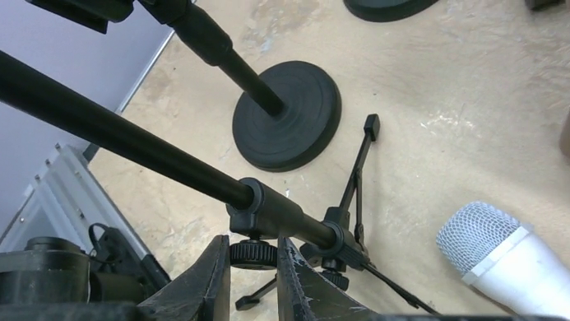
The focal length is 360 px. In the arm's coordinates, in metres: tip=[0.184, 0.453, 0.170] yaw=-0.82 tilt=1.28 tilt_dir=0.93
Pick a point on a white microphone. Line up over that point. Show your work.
White microphone: at (512, 256)
Spot straight below the gripper: (253, 265)
Gap right in the image ≈ 0.101 m
Gap up in the image ≈ 0.014 m
Image right, in the arm's axes = (cos(yaw), sin(yaw)) = (cos(-0.82), sin(-0.82)) = (0.682, -0.731)
Image up, in the arm's axes = (-sin(yaw), cos(yaw)) = (0.731, 0.682)
Move = gap right · image right + gap up · image up = 0.101 · (0.682, -0.731) + 0.014 · (0.731, 0.682) = (0.079, -0.064) m
New position = tip + move = (0.184, 0.453) + (0.079, -0.064) = (0.263, 0.389) m
Distance to move = √(0.079² + (-0.064)²) = 0.102 m
Lined up before moving (within 0.02 m)? 0.102 ≥ 0.02, so no
